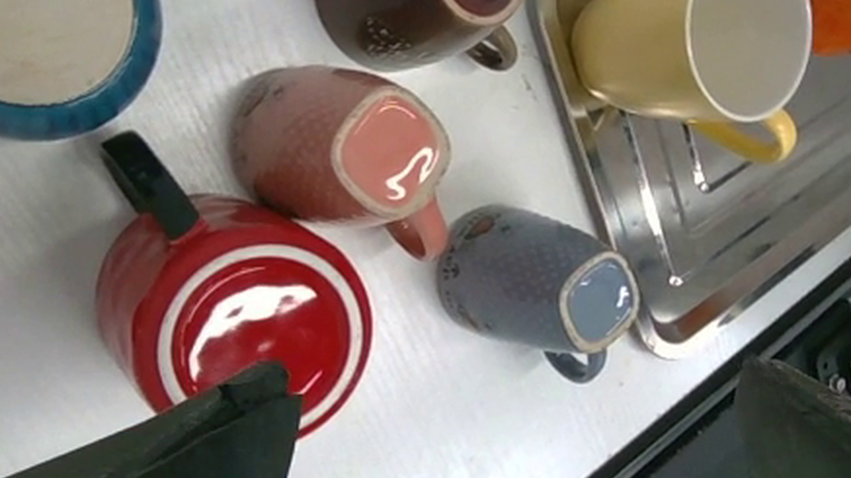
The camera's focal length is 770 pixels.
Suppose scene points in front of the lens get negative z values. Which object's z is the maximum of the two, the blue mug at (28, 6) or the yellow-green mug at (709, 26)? the blue mug
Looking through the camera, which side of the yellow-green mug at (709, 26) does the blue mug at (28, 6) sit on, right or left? left
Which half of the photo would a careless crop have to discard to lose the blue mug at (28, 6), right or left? left
